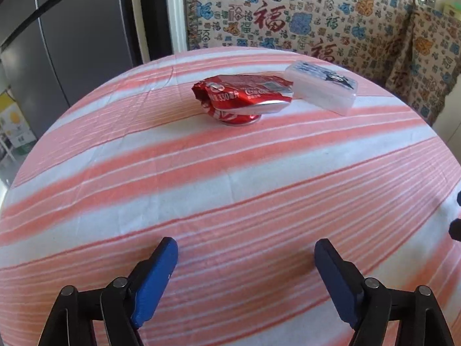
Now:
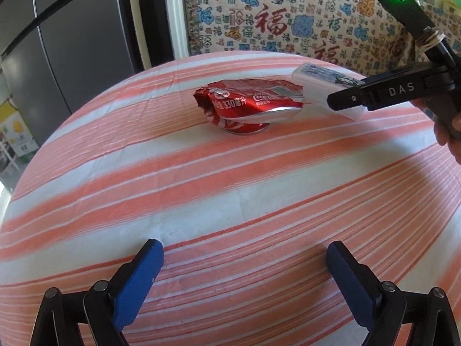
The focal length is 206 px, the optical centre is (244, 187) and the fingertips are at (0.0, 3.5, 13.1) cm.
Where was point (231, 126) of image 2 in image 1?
[225, 117]
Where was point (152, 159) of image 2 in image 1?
[151, 146]
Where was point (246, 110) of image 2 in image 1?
[239, 103]
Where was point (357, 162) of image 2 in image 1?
[343, 153]
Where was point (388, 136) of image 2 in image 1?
[376, 132]
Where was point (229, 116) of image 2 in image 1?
[223, 108]
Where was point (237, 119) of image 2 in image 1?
[231, 110]
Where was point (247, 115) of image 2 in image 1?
[239, 107]
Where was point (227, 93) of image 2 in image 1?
[222, 87]
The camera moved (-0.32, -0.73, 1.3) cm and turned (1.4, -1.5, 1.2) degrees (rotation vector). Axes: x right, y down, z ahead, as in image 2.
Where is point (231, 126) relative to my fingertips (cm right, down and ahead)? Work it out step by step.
Match in image 1: (225, 117)
Lens distortion: small
With the camera's turn undone = (225, 117) rotated by (-1.4, 1.5, -1.2) degrees = (229, 123)
Shift in y = 123 - 126 = -3 px, too small to triangulate
Depth by eye ≈ 16.0 cm
Right of the camera ≈ -1.1 cm
Down from the camera ≈ -4.9 cm
From the fingertips = (right, down, depth) - fingertips = (-1.1, -4.9, 16.0) - (0.0, 3.5, 13.1) = (-1.1, -8.4, 2.9) cm
If I closed now, would that point be between the fingertips? no
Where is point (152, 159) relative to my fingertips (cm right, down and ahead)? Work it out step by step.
Match in image 1: (151, 146)
Lens distortion: small
With the camera's turn undone = (151, 146) rotated by (-1.4, 1.5, -1.2) degrees = (157, 154)
Shift in x = 157 - 152 = 5 px, too small to triangulate
Depth by eye ≈ 15.7 cm
Right of the camera ≈ -7.6 cm
Down from the camera ≈ -2.3 cm
From the fingertips = (right, down, depth) - fingertips = (-7.6, -2.3, 15.7) - (0.0, 3.5, 13.1) = (-7.6, -5.8, 2.6) cm
If I closed now, would that point be between the fingertips? no
